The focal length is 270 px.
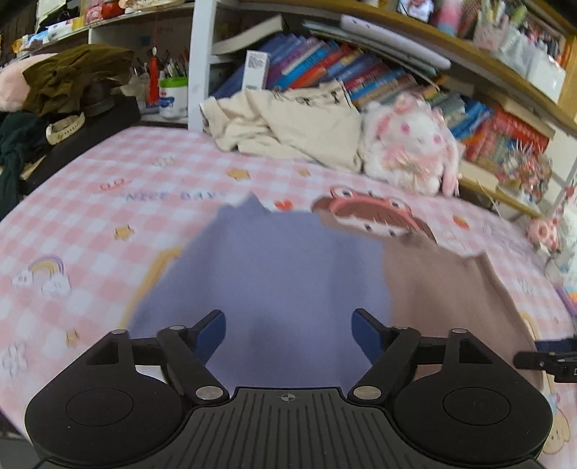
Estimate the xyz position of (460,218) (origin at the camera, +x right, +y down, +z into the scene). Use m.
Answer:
(0.330, -0.059, 0.443)

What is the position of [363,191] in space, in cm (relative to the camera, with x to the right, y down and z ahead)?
(12.4, -9.8, 43.5)

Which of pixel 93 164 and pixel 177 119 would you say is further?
pixel 177 119

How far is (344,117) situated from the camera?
1.522ft

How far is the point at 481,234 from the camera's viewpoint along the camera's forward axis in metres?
0.42

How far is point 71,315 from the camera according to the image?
7.42 inches

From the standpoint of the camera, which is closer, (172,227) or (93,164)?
(172,227)

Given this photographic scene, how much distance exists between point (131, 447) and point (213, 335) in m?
0.08

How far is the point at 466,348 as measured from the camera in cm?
7.7

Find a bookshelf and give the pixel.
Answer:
[361, 69]

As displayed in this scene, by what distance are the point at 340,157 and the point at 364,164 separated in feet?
0.16

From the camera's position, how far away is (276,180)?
1.347 feet

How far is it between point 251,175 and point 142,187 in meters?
0.17

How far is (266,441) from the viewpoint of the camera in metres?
0.04

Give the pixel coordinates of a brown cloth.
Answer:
[444, 296]

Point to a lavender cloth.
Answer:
[274,260]

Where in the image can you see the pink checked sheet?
(90, 217)

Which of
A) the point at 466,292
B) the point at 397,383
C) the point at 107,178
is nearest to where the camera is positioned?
the point at 397,383

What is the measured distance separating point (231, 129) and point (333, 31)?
28.8 centimetres

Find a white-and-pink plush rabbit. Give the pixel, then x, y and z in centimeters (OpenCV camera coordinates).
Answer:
(408, 144), at (20.6, -18.2, 41.3)

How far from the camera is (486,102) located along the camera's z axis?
46.0cm

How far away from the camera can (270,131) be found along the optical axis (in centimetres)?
47.0
